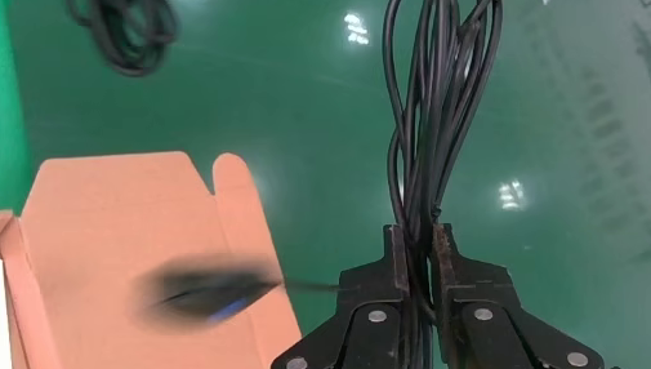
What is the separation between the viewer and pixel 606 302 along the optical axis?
4.041 ft

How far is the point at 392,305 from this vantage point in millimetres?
119

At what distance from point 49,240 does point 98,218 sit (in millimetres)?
43

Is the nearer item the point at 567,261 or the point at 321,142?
the point at 321,142

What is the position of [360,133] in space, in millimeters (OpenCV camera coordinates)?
(56, -77, 881)

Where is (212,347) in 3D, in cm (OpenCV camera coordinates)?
(-10.3, 15.0, 51.6)

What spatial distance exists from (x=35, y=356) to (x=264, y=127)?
1.281 feet

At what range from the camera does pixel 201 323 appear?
0.52 metres

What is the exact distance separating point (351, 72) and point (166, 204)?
1.546ft

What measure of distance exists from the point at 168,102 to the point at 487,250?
604 millimetres

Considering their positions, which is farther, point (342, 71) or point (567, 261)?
point (567, 261)

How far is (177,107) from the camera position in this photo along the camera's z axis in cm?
67.7

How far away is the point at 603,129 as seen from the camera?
1.68 metres

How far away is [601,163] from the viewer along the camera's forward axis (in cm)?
154.7

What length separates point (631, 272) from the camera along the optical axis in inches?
55.21

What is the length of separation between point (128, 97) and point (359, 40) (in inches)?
18.04

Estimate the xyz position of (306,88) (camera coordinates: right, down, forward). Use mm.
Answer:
(-25, -137, 837)

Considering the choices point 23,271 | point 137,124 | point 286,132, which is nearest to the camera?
point 23,271

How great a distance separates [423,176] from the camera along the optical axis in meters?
0.15

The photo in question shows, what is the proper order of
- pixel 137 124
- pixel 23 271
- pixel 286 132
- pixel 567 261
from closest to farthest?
1. pixel 23 271
2. pixel 137 124
3. pixel 286 132
4. pixel 567 261

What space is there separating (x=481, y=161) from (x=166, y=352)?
2.547ft

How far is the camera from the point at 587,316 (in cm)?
114.1

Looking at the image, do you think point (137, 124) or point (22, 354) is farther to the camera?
point (137, 124)
